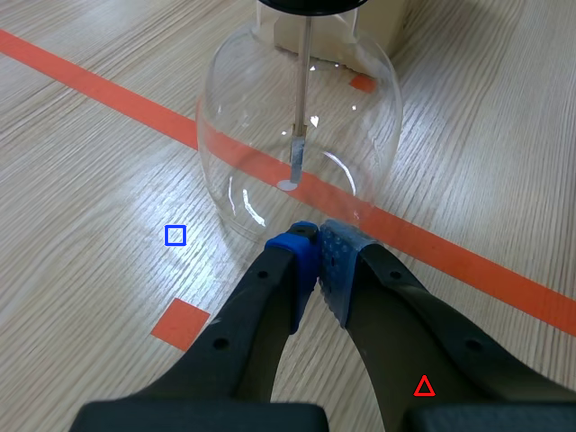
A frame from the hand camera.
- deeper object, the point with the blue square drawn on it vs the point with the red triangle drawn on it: point with the blue square drawn on it
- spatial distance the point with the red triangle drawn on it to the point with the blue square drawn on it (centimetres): 15
